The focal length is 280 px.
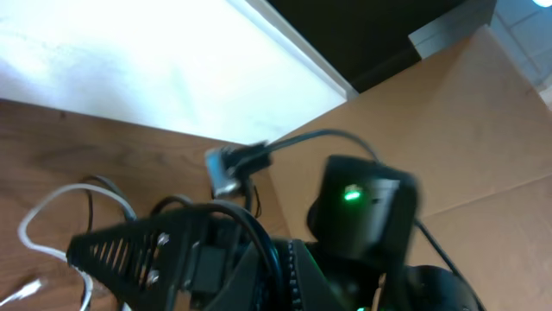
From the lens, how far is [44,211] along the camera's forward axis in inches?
16.39

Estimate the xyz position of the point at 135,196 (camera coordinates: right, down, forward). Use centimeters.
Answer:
(-28.0, 8.0, 54.9)

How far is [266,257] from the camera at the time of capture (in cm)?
8.2

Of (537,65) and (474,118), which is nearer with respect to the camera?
(474,118)

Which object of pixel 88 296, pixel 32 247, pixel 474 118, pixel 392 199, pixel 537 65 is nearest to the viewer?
pixel 392 199

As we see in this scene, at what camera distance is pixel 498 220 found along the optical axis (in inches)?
27.55

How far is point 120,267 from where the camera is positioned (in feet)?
0.523

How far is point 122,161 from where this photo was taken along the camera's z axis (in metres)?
0.556

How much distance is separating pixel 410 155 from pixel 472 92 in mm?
228

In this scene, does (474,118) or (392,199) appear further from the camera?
(474,118)

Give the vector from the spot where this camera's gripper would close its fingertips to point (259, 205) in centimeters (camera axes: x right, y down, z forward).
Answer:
(-5.8, 11.9, 77.8)

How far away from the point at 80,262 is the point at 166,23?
1.198 feet

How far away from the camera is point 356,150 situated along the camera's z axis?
88.5 centimetres

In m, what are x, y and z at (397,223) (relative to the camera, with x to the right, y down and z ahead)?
(0.077, 0.044, 0.181)

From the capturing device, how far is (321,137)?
949 mm

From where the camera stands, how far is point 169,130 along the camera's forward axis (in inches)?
27.69

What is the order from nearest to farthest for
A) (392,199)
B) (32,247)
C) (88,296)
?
(392,199) → (32,247) → (88,296)

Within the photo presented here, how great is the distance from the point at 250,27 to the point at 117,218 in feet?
1.358

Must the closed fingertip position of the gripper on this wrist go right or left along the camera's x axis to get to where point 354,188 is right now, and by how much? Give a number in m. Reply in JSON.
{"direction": "right", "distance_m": 0.050}

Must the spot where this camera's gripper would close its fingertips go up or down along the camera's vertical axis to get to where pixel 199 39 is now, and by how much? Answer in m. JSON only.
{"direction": "up", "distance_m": 0.229}

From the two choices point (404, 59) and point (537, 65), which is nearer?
point (404, 59)

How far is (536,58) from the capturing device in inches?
54.22

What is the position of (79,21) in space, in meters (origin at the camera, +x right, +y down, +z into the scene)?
(-0.261, -0.177, 0.364)

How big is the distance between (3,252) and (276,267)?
464 mm

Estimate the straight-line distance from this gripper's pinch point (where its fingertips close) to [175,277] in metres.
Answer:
0.084

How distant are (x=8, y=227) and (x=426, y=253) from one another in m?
0.885

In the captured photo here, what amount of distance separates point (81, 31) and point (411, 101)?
2.606 ft
